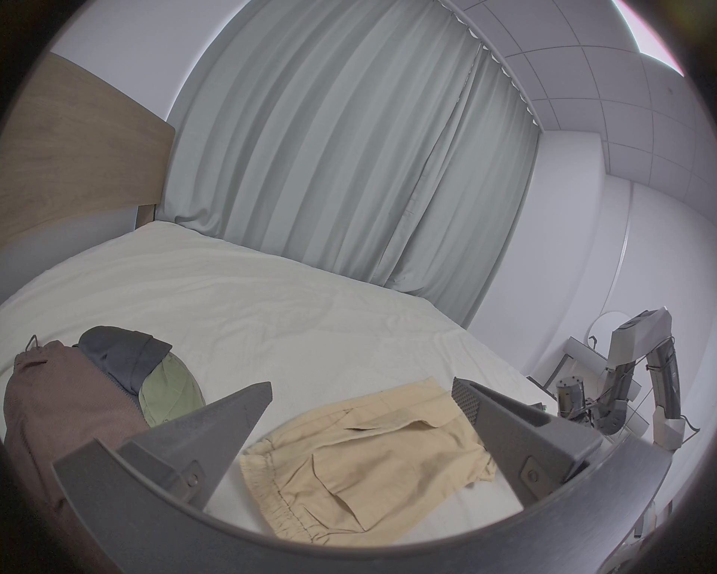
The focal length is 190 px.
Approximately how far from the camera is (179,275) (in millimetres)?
424

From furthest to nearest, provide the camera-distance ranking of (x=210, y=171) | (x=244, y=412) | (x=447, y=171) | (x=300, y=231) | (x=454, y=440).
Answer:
(x=447, y=171), (x=300, y=231), (x=210, y=171), (x=454, y=440), (x=244, y=412)

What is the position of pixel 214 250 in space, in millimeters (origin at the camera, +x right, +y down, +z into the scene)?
(-607, -157, 696)

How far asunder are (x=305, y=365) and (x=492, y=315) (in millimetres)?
2123

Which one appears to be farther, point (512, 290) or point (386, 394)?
point (512, 290)

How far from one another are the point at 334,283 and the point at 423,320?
52.7 centimetres

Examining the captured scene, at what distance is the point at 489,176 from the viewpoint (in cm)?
134.7

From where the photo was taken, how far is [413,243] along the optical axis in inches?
54.68

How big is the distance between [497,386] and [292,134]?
4.880 ft

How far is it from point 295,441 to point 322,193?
109.1 centimetres

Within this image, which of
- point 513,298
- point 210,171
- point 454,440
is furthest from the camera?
point 513,298

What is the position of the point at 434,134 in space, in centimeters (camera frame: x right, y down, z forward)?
(52.6, -105.8, 107.4)

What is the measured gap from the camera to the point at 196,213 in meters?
0.764

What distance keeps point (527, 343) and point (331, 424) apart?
2204 millimetres

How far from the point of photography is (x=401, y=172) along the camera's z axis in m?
1.116

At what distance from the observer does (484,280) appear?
183.2 cm

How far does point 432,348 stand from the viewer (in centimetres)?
72.1

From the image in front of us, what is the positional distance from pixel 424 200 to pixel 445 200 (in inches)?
8.57

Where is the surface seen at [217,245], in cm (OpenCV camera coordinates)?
(-65.1, -19.3, 76.6)

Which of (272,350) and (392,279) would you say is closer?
(272,350)

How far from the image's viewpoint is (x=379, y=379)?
430 millimetres

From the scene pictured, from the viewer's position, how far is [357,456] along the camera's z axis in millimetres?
223

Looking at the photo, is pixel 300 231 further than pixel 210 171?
Yes
